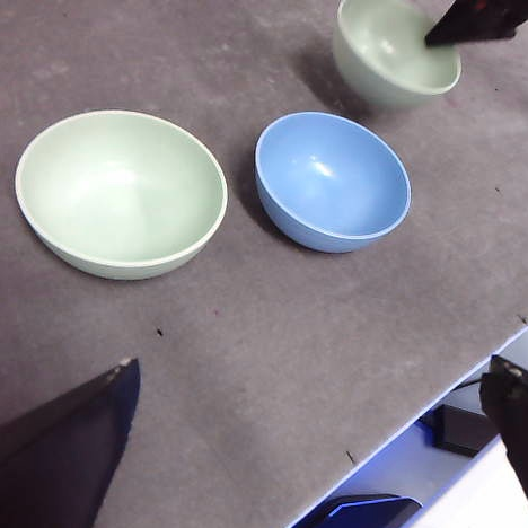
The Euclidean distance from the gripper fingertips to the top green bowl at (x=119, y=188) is 32.9 cm.
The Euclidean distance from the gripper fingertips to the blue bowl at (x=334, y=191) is 36.4 cm.
